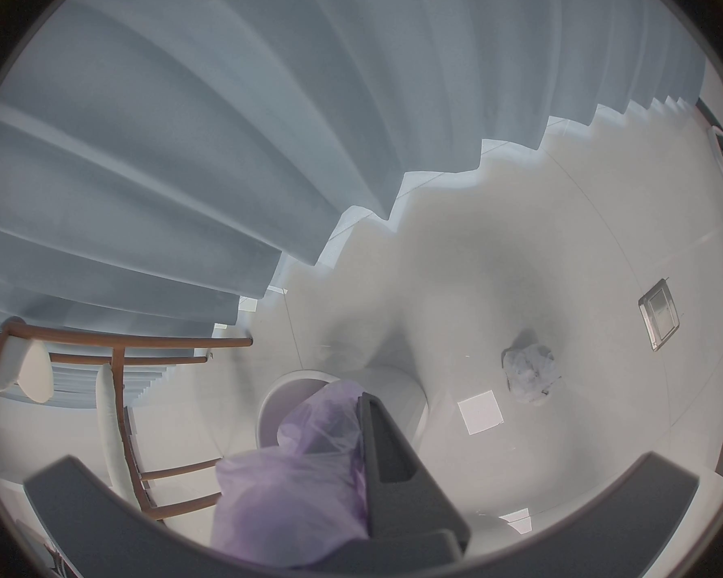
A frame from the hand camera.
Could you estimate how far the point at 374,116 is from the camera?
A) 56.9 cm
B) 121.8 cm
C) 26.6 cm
C
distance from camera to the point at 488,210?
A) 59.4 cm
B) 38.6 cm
B
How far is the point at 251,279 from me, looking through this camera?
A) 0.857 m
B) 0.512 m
B
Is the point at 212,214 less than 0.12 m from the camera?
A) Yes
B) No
B
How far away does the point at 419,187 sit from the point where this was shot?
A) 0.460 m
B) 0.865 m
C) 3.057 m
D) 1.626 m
A
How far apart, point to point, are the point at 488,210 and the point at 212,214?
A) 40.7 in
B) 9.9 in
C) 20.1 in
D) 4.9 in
C
